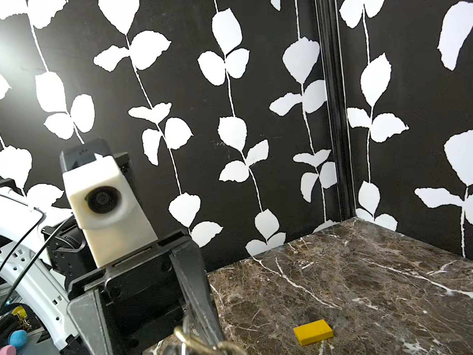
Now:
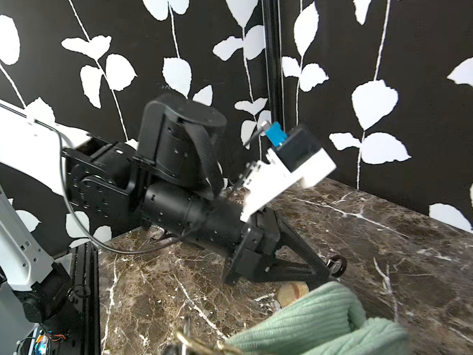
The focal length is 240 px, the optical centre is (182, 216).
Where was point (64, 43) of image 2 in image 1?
[130, 112]
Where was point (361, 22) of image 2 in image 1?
[451, 67]
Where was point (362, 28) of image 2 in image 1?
[453, 73]
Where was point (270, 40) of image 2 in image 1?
[333, 92]
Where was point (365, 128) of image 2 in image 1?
[468, 183]
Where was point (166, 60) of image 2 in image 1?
[222, 120]
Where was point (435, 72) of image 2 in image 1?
out of view
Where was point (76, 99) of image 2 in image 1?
[137, 158]
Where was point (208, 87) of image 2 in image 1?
[264, 142]
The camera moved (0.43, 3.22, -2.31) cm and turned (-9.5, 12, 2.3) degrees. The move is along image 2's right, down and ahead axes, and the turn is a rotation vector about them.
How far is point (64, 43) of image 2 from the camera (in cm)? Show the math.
In image 1: (130, 112)
Lens distortion: small, but non-square pixels can throw off triangulation
Depth ≈ 56.8 cm
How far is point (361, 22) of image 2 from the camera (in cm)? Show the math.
In image 1: (451, 67)
Lens distortion: small, but non-square pixels can throw off triangulation
Depth ≈ 48.7 cm
